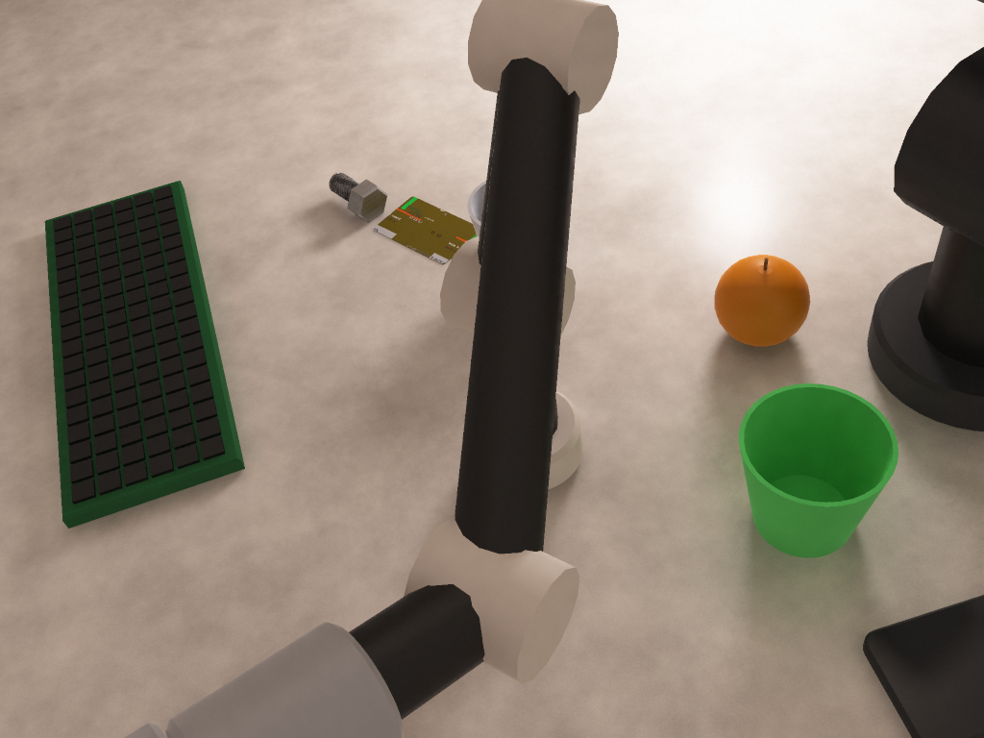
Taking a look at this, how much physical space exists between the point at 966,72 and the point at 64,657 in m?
0.666

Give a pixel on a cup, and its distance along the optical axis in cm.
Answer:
[814, 465], 67.4 cm

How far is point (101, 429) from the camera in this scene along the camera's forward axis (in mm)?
767

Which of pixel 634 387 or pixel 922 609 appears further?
pixel 634 387

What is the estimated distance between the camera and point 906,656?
588 millimetres

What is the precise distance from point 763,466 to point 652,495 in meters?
0.076

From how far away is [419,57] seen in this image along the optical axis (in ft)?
3.563

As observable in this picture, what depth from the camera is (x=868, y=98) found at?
94.8cm

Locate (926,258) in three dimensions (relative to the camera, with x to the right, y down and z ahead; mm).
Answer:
(344, -87, 805)

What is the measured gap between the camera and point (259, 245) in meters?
0.912

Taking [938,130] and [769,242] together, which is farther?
[769,242]

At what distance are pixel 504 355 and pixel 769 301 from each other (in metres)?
0.311

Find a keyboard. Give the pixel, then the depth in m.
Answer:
(135, 356), 0.813 m

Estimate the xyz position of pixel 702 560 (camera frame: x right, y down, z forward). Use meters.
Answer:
(0.136, 0.123, 0.654)

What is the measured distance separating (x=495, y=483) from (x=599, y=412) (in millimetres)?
293

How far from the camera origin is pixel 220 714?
1.282 ft

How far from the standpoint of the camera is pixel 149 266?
0.885 meters

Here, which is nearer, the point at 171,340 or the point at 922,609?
the point at 922,609

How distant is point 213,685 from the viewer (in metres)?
0.637
